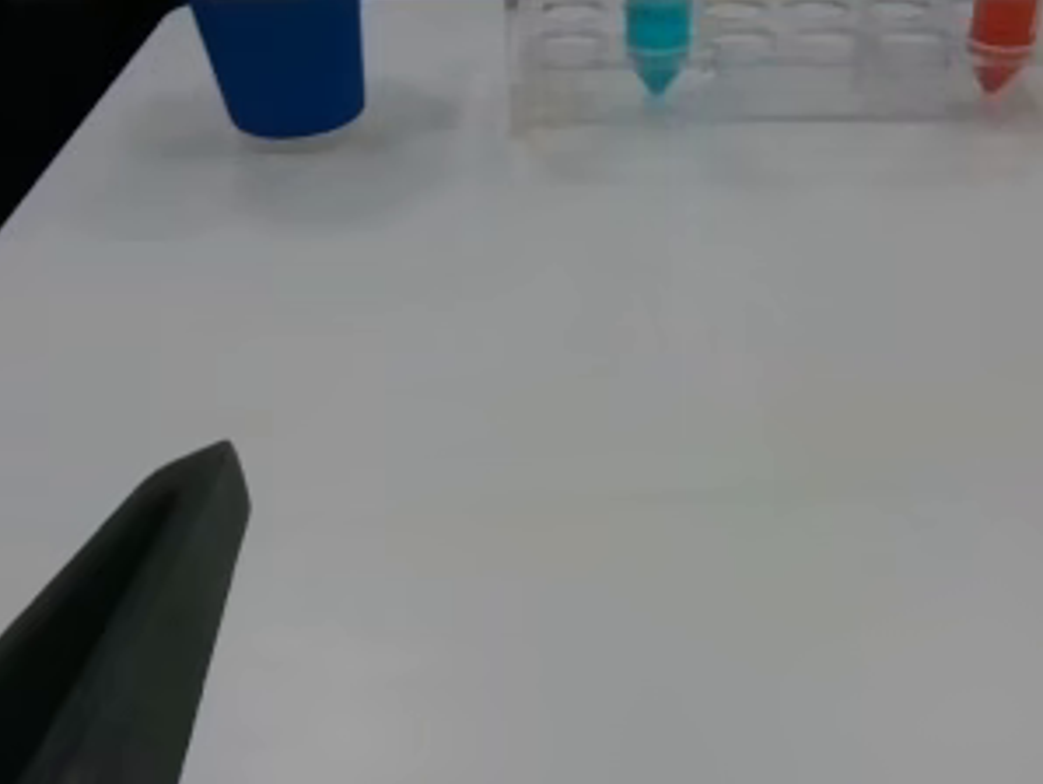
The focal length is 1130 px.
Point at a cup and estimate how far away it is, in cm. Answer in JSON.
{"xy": [295, 64], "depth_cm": 45.2}
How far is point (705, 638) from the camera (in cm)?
28.9
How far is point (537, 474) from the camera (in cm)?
33.4
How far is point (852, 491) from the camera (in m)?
0.326
